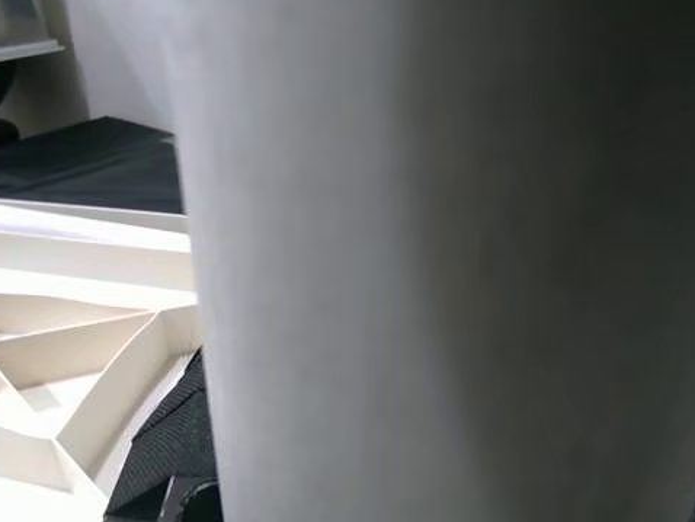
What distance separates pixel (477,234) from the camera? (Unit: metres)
~0.044 metres.
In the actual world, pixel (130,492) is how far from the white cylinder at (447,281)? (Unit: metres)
~0.043 metres.
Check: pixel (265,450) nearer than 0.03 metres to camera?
No.
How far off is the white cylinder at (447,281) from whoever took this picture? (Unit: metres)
~0.046 metres.
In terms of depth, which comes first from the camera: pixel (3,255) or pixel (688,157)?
Pixel (688,157).
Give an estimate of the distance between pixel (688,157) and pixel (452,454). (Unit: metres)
~0.030 metres.
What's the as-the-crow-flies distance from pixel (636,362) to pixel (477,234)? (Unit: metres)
~0.017 metres.
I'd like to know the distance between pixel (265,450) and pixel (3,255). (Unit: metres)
~0.422 metres.
